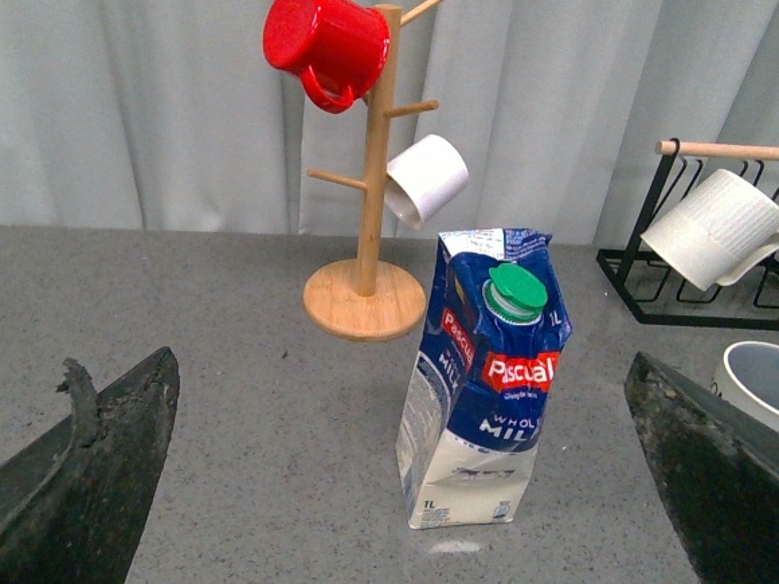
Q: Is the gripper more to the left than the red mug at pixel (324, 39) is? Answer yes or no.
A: no
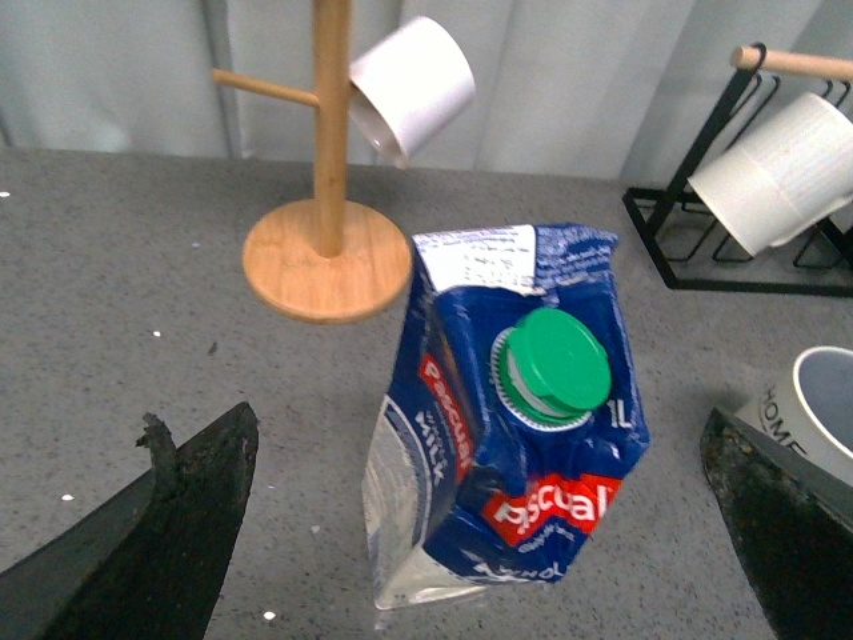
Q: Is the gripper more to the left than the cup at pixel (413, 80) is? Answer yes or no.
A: no
